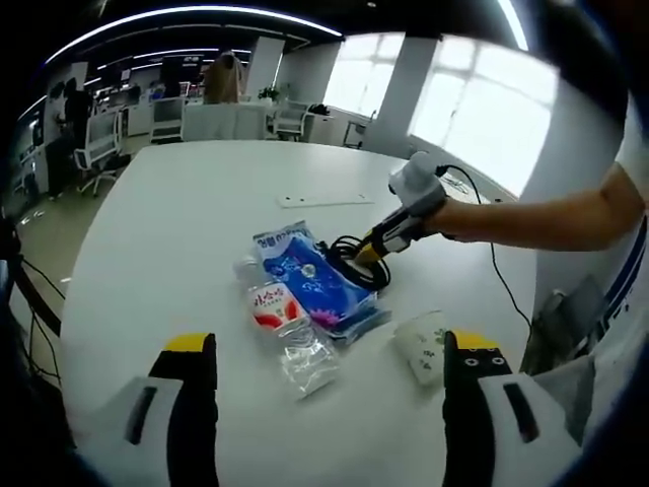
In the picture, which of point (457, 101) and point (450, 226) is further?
point (457, 101)

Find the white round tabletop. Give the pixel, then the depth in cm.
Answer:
(183, 233), 30.4 cm

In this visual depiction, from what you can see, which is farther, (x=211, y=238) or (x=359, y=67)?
(x=359, y=67)

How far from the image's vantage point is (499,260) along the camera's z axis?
573 mm

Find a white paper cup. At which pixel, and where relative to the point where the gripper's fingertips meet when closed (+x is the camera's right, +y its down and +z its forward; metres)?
(421,345), offset (0.106, 0.068, 0.082)

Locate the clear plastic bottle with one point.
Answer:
[289,330]

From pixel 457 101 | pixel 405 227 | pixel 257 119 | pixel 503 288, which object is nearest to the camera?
pixel 405 227

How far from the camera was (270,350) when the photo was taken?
0.683 feet

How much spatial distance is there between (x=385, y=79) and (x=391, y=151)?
1324 millimetres

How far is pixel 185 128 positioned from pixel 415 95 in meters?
2.86

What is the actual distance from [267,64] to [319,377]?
6313 mm

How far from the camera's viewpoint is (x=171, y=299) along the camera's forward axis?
210 millimetres

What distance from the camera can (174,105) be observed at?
1542 mm

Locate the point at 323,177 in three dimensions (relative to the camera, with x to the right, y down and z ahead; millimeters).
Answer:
(-20, -204, 661)

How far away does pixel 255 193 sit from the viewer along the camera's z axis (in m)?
0.47

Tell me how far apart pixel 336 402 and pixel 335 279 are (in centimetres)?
15.2

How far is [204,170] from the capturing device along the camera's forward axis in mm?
503

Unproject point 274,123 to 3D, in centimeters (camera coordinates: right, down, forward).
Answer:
(-83.7, -175.3, 276.6)

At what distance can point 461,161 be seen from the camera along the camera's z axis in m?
2.06

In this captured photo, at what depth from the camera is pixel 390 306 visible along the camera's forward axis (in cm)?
30.6
